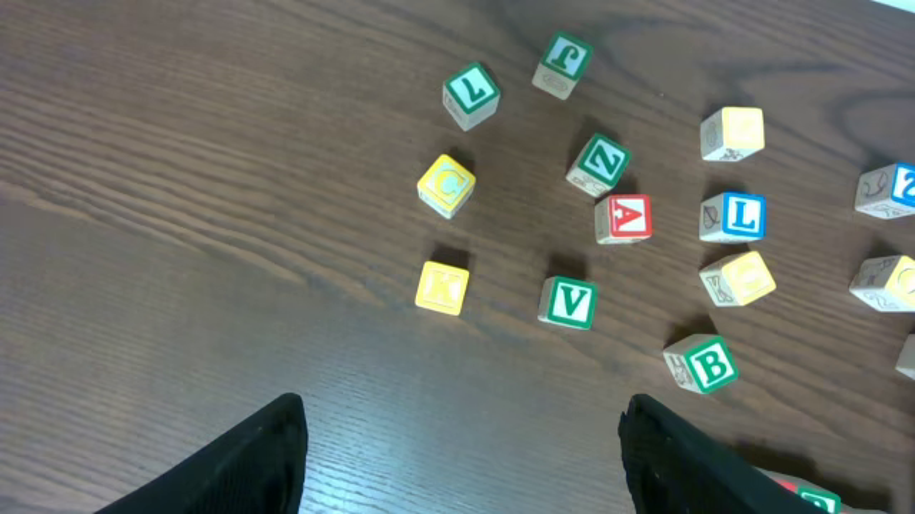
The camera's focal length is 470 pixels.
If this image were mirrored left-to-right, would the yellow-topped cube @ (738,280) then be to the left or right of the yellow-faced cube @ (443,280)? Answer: Left
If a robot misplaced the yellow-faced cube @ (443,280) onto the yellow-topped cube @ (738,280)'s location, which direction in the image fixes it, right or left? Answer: Left
